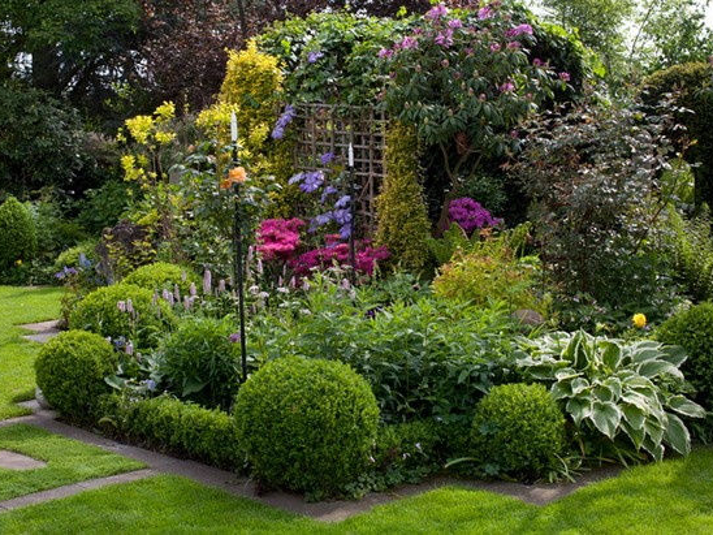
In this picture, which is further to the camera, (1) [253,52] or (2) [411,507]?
(1) [253,52]

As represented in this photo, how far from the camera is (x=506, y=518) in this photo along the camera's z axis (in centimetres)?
442

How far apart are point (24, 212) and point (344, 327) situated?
28.6ft

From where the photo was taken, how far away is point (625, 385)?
17.3 feet

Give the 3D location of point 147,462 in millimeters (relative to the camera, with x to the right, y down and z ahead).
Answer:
(-1143, 1068, 5347)

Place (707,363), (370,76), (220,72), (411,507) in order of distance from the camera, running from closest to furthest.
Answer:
(411,507) → (707,363) → (370,76) → (220,72)

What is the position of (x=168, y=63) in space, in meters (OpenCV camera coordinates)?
(-3.11, -3.37, 16.13)

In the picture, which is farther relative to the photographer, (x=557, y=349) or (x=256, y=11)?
(x=256, y=11)

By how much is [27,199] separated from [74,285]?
5.76 meters

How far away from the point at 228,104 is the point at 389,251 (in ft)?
8.07

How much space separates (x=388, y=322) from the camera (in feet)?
18.1

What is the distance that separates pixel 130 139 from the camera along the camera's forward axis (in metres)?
16.8

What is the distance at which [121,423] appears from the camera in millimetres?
5806

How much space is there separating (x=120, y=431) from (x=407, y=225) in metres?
3.78

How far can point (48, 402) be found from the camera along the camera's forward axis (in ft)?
20.8

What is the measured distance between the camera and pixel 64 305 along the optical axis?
9.07 metres

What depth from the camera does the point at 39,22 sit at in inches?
659

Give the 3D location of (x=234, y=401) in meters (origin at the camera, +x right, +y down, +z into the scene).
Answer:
(-0.72, 0.79, 5.75)

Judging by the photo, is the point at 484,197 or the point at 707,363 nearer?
the point at 707,363

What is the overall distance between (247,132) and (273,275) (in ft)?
6.74

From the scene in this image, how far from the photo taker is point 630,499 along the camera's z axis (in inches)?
182

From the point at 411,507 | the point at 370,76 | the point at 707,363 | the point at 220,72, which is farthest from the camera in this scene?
the point at 220,72

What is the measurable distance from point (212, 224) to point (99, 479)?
3142mm
